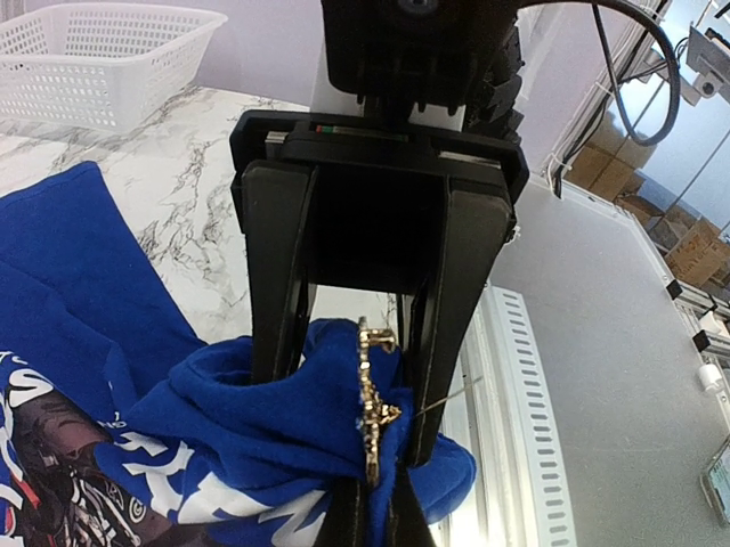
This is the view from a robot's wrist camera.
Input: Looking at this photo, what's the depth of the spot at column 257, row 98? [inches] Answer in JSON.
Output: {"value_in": 19.2}
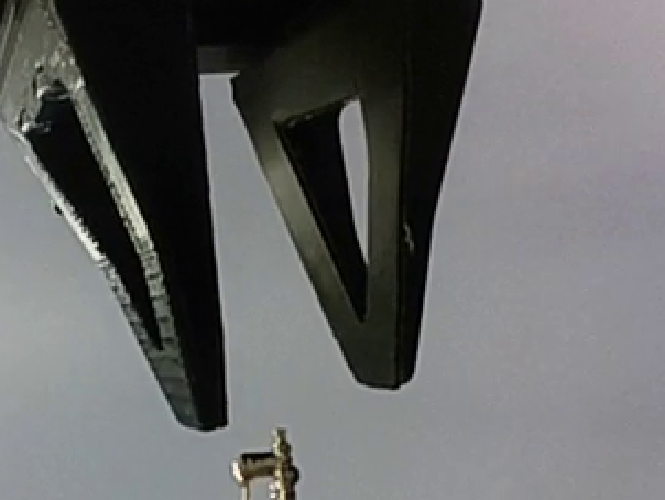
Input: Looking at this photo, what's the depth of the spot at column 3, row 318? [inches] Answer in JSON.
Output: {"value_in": 26.2}
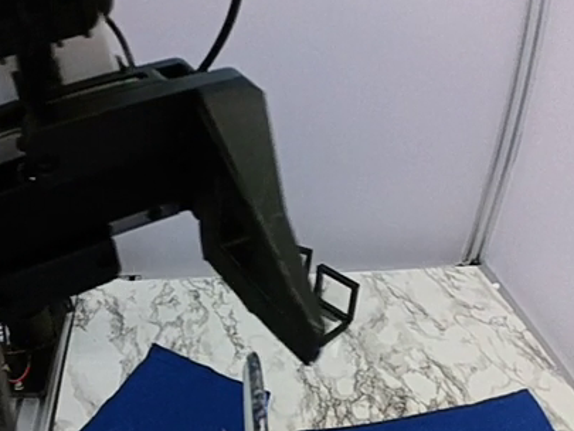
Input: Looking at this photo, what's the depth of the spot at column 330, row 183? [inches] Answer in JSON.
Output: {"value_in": 32.1}
